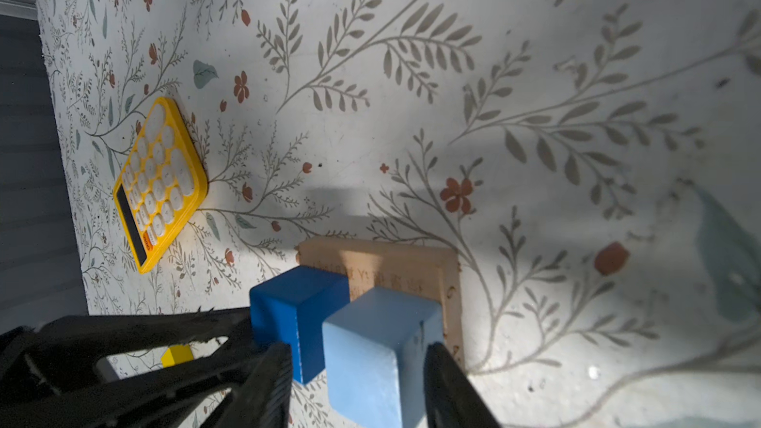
| finger-to-light-blue painted wooden cube at 378,344 gap | 8 millimetres |
